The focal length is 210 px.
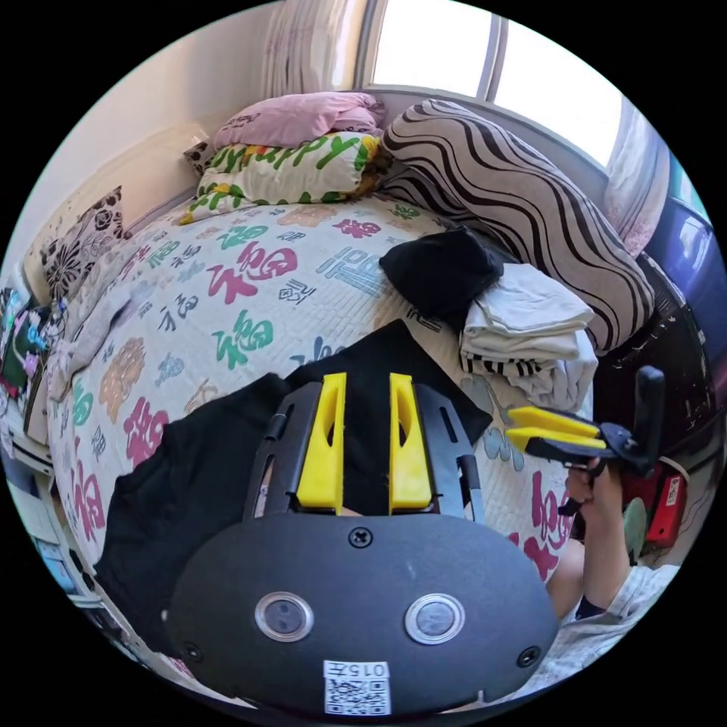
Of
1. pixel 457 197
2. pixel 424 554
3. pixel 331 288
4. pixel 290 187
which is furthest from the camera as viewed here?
pixel 290 187

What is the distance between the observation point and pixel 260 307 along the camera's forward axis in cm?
33.2

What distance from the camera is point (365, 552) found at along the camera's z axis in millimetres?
42

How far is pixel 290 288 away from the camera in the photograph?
356 mm

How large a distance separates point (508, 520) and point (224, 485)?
0.37 meters

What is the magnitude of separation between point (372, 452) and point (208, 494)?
208 mm

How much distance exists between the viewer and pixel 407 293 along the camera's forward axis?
32.5 cm

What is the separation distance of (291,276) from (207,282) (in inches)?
8.08

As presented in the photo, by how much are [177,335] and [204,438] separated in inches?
8.83

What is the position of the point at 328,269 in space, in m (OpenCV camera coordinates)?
(-0.075, -0.200, 0.389)

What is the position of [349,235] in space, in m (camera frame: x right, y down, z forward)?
(-0.042, -0.332, 0.464)

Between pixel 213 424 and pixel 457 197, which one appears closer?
pixel 213 424

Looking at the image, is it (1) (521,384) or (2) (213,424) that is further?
(1) (521,384)

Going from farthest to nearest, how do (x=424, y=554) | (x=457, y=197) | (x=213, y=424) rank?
(x=457, y=197) → (x=213, y=424) → (x=424, y=554)

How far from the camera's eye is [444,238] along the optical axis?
24.1 cm

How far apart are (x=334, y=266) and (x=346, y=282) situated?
5.9cm

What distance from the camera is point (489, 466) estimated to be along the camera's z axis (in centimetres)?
24.1

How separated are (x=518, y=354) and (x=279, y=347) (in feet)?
1.12

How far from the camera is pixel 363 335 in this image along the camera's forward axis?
317 millimetres

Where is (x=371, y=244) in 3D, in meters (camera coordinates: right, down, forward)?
(0.012, -0.297, 0.450)

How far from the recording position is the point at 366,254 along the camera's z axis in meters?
0.42

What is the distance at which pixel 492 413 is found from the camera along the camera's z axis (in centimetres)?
27.7

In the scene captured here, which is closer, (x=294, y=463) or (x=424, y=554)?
(x=424, y=554)
